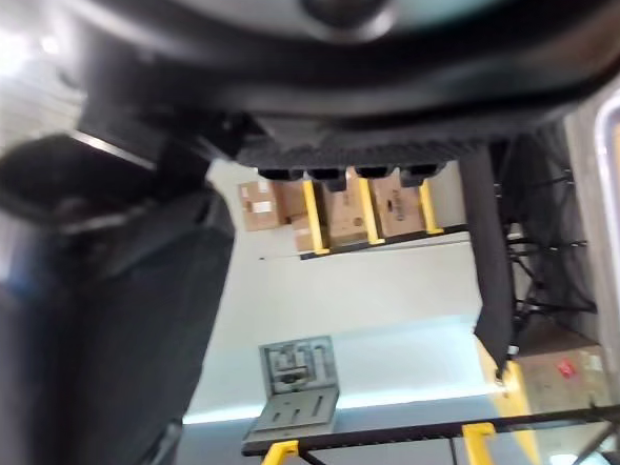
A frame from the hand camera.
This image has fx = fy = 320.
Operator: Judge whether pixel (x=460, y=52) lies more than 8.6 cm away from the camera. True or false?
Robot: false
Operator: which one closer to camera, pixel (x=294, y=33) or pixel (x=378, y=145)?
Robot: pixel (x=294, y=33)
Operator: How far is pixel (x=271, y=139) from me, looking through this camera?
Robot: 6.2 cm
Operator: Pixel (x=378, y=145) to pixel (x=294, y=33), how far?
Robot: 2.9 cm
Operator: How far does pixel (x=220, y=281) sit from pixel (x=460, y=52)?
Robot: 5.9 cm
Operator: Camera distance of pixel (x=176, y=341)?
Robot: 6.0 cm
